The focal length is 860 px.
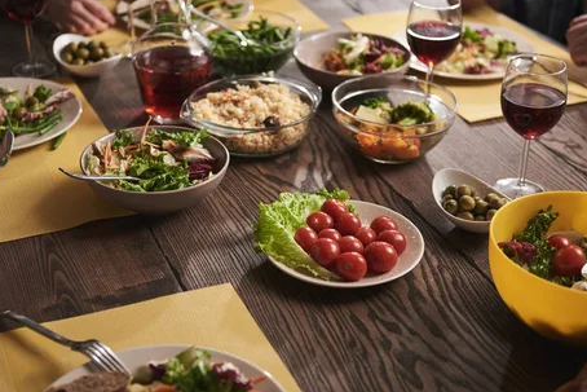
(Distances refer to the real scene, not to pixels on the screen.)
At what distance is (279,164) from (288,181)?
7 centimetres

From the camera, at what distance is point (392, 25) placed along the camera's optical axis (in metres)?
2.26

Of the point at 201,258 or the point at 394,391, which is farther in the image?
the point at 201,258

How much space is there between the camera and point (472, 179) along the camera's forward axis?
151 centimetres

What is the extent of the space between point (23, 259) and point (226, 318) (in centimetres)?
36

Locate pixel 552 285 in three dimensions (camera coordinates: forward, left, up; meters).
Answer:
(1.09, -0.32, -0.11)

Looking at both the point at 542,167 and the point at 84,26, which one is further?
the point at 84,26

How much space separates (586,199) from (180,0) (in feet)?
3.31

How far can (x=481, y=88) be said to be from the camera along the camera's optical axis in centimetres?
195

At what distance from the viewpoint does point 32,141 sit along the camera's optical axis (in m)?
1.67

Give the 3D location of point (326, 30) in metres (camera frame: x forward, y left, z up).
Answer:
(2.24, -0.09, 0.43)

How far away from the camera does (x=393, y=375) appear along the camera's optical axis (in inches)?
43.9

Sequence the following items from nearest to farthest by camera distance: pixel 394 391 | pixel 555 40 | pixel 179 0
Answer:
pixel 394 391 → pixel 179 0 → pixel 555 40

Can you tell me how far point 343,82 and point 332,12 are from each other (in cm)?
57

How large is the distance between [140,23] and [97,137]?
23.1 inches

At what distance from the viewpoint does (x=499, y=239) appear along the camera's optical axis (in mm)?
1254

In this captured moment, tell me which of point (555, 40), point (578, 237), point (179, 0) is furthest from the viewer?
point (555, 40)

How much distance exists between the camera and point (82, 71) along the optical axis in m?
1.95

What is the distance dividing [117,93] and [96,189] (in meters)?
0.53

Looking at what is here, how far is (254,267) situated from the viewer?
1332 mm

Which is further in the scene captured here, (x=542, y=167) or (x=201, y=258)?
(x=542, y=167)

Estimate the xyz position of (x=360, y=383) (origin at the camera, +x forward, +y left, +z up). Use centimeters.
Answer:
(110, -8, -24)

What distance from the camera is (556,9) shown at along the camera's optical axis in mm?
2680
